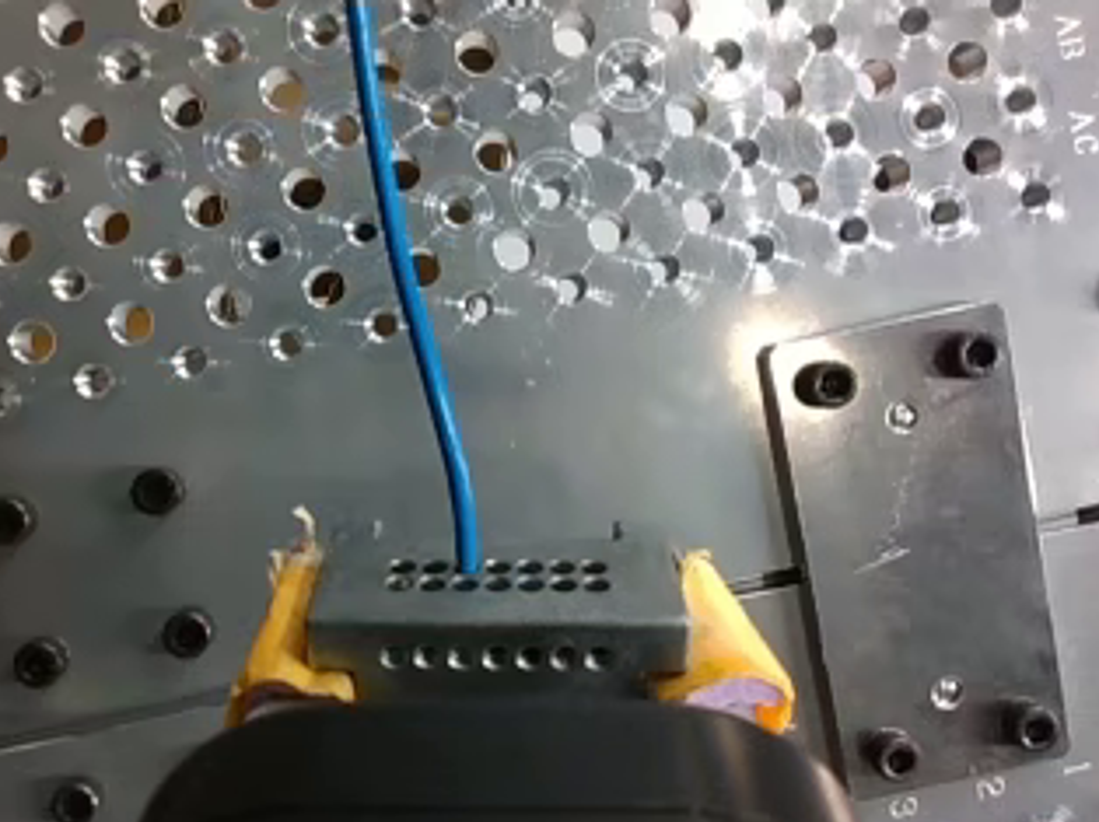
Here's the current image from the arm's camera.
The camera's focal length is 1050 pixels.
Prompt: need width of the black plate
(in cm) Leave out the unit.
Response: 5.0

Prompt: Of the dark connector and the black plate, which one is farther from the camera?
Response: black plate

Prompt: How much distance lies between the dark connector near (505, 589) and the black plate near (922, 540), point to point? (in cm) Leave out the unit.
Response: 14.2

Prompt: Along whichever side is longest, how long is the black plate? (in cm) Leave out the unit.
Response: 10.0

